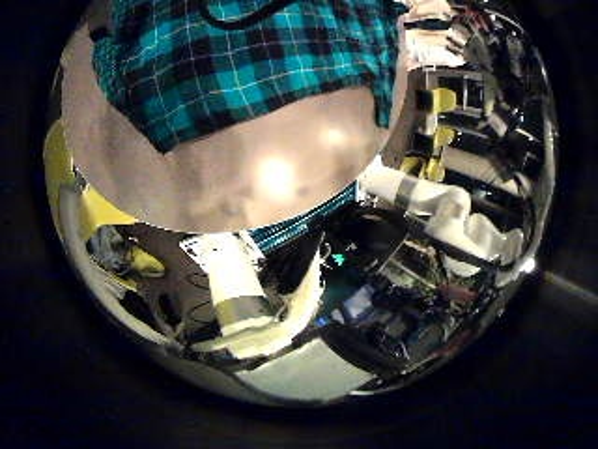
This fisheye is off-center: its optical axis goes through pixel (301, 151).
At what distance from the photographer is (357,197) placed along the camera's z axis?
43.0cm

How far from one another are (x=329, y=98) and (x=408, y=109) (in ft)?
8.589

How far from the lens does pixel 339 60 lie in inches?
7.73

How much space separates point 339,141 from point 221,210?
216mm

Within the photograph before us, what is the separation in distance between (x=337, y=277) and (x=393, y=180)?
0.288m

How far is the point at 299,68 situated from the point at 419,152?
10.263 ft

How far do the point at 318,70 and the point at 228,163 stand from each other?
17.3 cm

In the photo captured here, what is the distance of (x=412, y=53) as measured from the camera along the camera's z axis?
456 millimetres

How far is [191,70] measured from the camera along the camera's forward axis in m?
0.104

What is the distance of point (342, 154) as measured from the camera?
260 mm

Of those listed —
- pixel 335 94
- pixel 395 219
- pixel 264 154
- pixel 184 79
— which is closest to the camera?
pixel 184 79

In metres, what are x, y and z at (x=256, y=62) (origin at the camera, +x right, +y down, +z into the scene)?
(-0.051, -0.103, 0.143)

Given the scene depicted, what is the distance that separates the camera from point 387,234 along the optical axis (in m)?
0.319

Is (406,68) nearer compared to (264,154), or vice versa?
(264,154)

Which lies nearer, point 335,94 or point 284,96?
point 284,96

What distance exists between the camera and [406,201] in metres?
0.295

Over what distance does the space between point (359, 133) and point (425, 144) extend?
11.081 feet

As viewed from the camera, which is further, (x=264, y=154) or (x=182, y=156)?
(x=264, y=154)

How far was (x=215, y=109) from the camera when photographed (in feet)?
0.405

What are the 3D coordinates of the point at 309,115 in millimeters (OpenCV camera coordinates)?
(12, -53, 202)

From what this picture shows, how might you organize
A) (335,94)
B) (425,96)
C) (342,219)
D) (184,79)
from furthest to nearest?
(425,96)
(342,219)
(335,94)
(184,79)

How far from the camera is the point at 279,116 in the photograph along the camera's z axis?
0.180 metres

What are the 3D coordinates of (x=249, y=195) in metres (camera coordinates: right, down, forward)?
(-0.071, 0.060, 0.183)
